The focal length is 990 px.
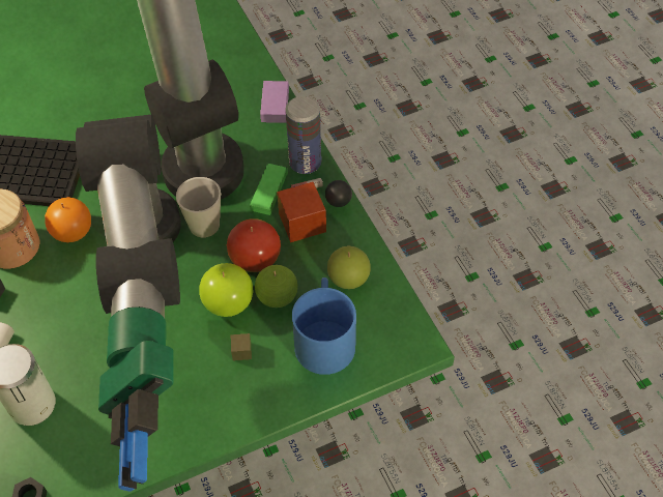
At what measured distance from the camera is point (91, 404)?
1.372m

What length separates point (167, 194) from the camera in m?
1.538

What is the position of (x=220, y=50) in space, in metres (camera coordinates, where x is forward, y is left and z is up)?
(1.763, 0.200, 0.356)

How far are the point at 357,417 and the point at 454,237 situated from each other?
1.940ft

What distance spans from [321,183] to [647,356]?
1.249m

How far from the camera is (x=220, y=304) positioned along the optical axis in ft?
4.598

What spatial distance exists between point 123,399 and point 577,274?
66.73 inches

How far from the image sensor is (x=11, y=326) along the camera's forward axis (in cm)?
144.4

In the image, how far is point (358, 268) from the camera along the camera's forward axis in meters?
1.435

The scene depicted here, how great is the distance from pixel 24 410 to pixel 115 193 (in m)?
0.322

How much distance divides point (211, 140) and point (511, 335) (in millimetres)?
1247

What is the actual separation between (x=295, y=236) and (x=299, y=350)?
0.707 feet

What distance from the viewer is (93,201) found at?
61.96 inches

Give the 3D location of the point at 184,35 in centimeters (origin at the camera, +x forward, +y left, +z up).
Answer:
(133.9, 20.0, 29.0)

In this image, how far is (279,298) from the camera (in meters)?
1.419

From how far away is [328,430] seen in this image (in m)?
2.356

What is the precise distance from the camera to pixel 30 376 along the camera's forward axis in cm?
126.8

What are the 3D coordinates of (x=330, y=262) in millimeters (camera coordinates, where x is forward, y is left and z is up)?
(1447, 1, -21)
